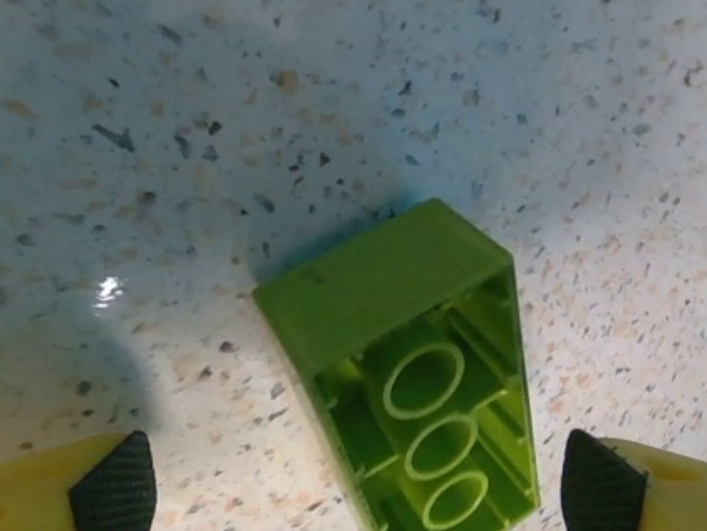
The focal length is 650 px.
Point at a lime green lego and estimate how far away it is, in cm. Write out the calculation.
Location: (409, 384)
Opposite edges: (329, 440), (522, 347)
Size in pixels = sqrt((522 - 329)^2 + (440 - 347)^2) = 214 px
Real size ≈ 3.1 cm
Depth = focal length * real size / size in pixels = 650 * 3.1 / 214 = 9.4 cm
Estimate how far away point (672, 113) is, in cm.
12.3
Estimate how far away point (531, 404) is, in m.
0.148
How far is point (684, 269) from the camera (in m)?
0.151
